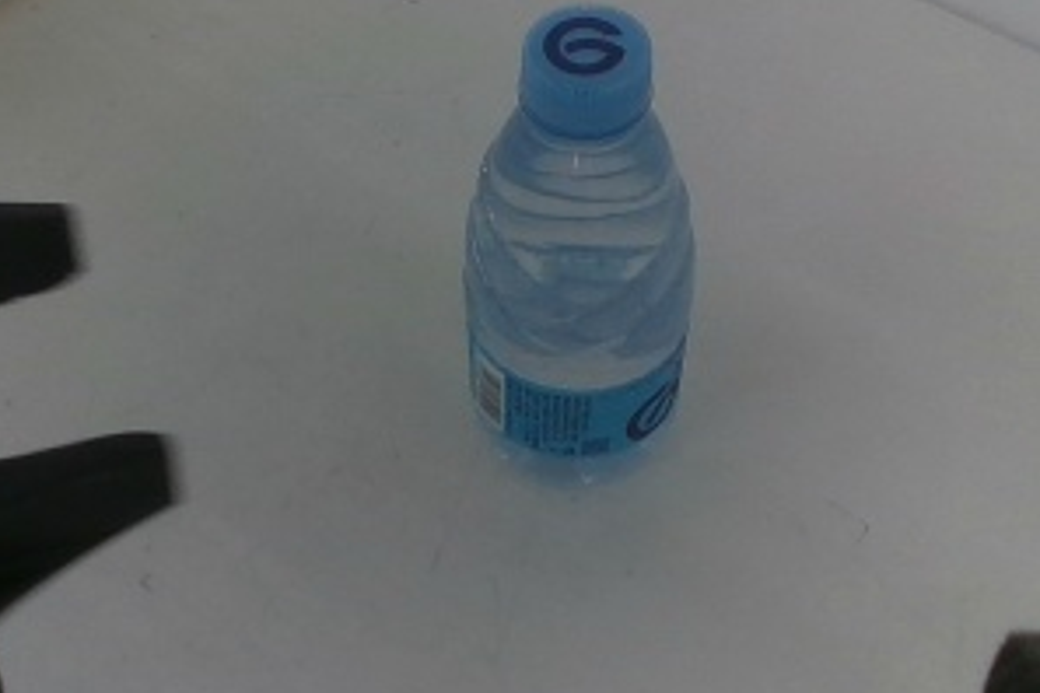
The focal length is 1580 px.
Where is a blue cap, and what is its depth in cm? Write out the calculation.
Position in the image: (586, 54)
Opposite edges: (584, 8), (584, 138)
Span in the image = 138 - 8 = 130 px
Real span ≈ 3.2 cm
Distance = focal length * real span / span in the image = 1580 * 3.2 / 130 = 38.9 cm
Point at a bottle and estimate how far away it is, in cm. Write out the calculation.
Position in the image: (579, 229)
Opposite edges: (467, 243), (691, 243)
Span in the image = 691 - 467 = 224 px
Real span ≈ 6.3 cm
Distance = focal length * real span / span in the image = 1580 * 6.3 / 224 = 44.4 cm
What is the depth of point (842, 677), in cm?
46.3
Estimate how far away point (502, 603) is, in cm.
48.1
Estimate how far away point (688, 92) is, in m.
0.600
